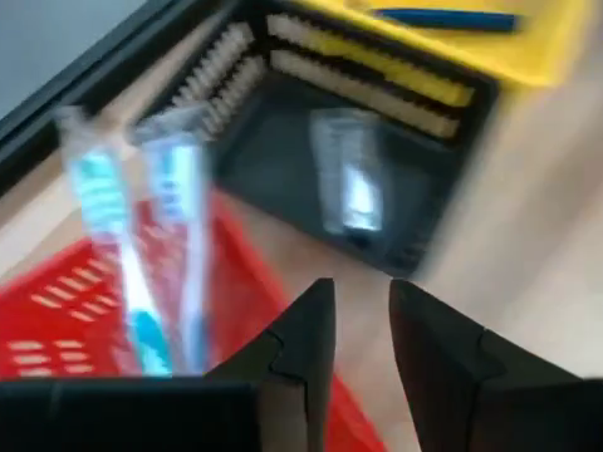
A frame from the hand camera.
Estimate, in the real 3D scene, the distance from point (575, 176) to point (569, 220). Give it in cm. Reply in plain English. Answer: Point (569, 220) lies at a distance from point (575, 176) of about 2.9 centimetres.
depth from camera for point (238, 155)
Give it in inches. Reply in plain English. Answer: From the lens, point (238, 155) is about 9.8 inches away.
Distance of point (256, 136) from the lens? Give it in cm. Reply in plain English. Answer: The estimated depth of point (256, 136) from the camera is 25.2 centimetres.
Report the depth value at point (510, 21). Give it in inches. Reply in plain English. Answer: Measured from the camera, point (510, 21) is 10.0 inches away.
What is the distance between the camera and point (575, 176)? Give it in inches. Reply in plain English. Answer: From where the picture was taken, point (575, 176) is about 8.9 inches away.
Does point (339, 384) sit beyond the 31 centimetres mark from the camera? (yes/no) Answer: No
